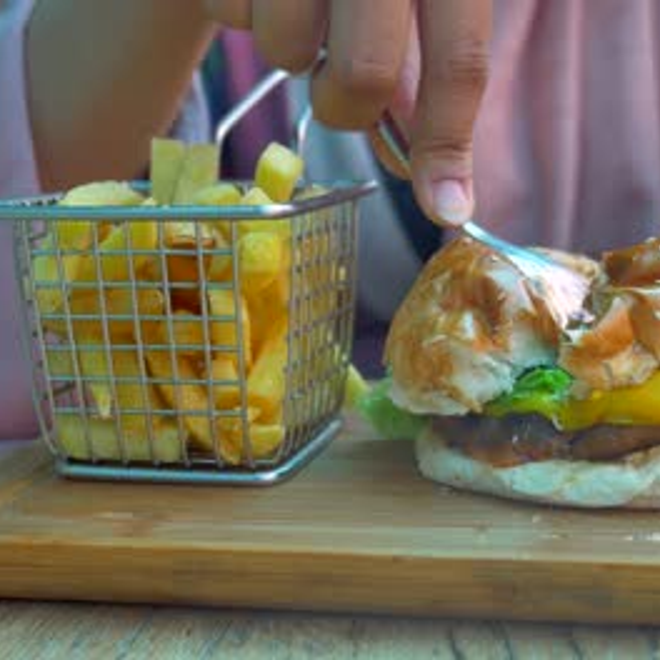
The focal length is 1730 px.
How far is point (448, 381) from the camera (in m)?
0.45
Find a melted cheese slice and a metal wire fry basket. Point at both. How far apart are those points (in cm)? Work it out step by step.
Melted cheese slice: pixel (658, 393), depth ≈ 43.0 cm
Metal wire fry basket: pixel (188, 333), depth ≈ 45.4 cm
Offset across the image ≈ 12.2 cm
Depth offset = 45.4 − 43.0 = 2.4 cm
Distance = √(offset across the image² + depth offset²) = √(12.2² + 2.4²) = 12.4 cm
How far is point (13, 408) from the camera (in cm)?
56.3
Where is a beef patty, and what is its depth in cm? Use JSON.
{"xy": [618, 438], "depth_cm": 43.4}
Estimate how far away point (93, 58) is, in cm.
57.1
